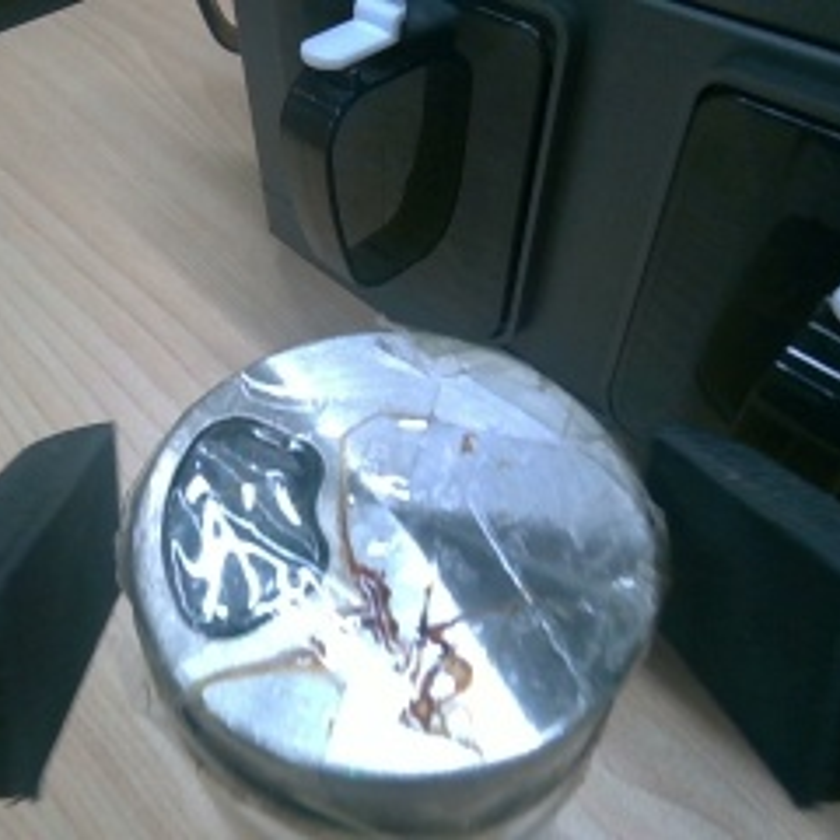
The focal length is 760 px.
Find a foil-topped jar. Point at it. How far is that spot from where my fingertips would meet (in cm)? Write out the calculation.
Where the fingertips would meet: pixel (370, 465), depth: about 11.2 cm
Foil-topped jar: pixel (393, 561), depth: about 7.2 cm
Ahead = object depth - fingertip depth = 7.2 - 11.2 = -4.0 cm
Right of the fingertips: about -0.1 cm
Down from the fingertips: about 0.7 cm
Straight-line distance = sqrt(ahead^2 + right^2 + down^2) = sqrt((-4.0)^2 + (-0.1)^2 + 0.7^2) = 4.1 cm
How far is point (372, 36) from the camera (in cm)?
17.4
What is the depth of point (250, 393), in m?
0.088
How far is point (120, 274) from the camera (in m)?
0.330
